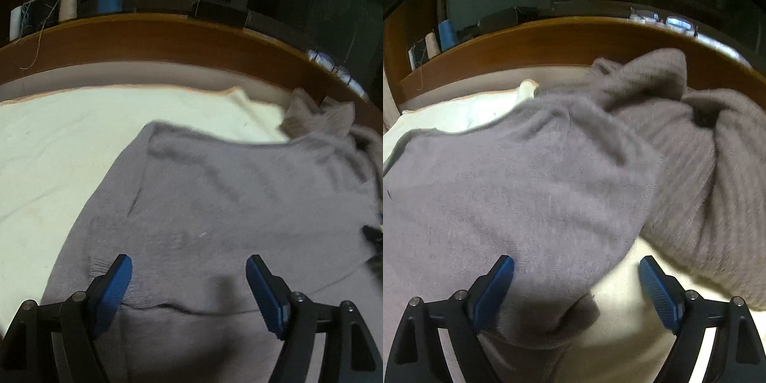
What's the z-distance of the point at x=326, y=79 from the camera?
Approx. 332 millimetres.
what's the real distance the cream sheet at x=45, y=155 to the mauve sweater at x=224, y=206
Approx. 225 millimetres.
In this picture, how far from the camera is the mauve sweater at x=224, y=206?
Approx. 183 millimetres.
